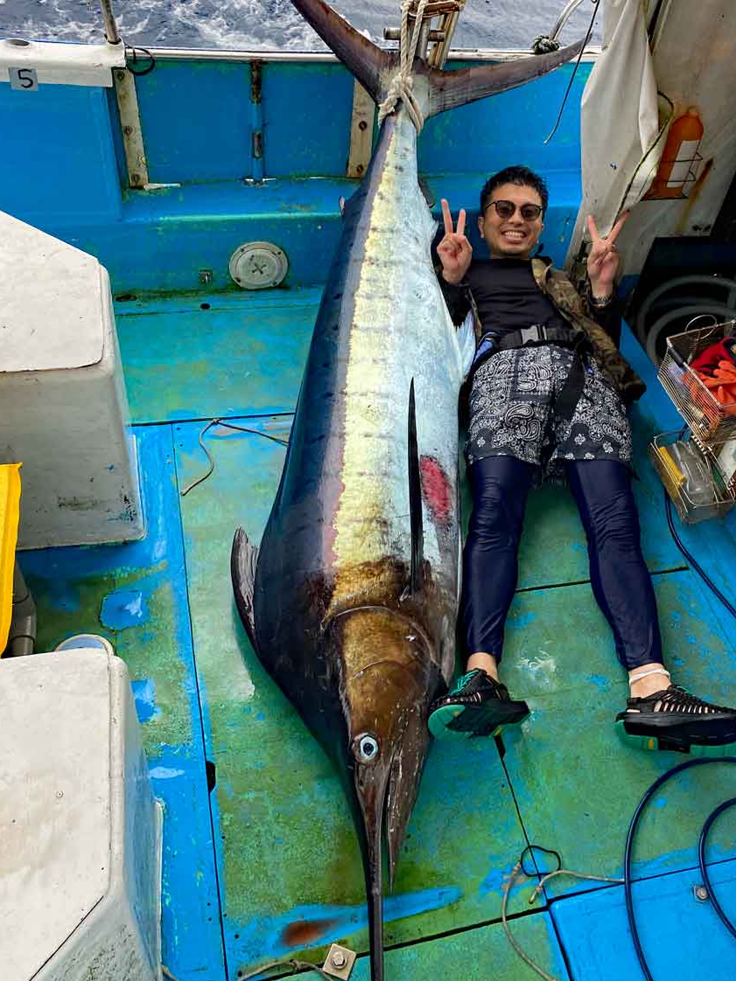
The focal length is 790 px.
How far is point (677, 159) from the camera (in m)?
3.293
